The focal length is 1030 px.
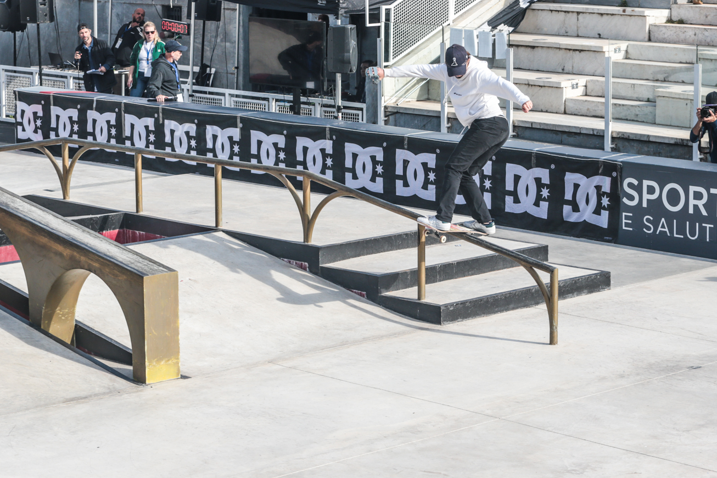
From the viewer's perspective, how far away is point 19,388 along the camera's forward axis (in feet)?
24.1

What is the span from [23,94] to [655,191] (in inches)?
465

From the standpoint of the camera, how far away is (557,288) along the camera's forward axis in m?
8.59

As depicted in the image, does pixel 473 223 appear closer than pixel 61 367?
No

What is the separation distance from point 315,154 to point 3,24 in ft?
39.8

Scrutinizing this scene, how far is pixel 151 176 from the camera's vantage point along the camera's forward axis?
15.6 m

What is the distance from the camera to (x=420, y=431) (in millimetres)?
6617

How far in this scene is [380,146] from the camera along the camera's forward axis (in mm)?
13937

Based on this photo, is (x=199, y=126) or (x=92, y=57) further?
(x=92, y=57)

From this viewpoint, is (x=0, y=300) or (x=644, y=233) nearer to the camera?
(x=0, y=300)

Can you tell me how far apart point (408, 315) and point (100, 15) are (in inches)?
844

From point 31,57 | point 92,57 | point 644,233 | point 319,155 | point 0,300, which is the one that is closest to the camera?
point 0,300

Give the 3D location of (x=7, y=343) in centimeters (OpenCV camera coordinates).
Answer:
(-274, 81, 811)

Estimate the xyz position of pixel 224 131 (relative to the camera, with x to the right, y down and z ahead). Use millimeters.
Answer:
(-2047, -1645, 15751)

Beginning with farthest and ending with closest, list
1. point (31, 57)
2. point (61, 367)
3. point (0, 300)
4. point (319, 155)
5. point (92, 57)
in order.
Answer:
point (31, 57) > point (92, 57) > point (319, 155) > point (0, 300) > point (61, 367)

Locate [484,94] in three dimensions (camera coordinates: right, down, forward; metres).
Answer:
(1.17, -1.34, 9.56)

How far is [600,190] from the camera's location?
12.2 metres

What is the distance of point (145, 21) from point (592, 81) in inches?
521

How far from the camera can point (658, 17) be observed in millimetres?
18174

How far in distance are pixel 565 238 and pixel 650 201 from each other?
1.21 meters

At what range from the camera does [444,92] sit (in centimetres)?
1652

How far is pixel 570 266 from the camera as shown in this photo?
34.6 feet

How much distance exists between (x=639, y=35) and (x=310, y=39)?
19.8ft
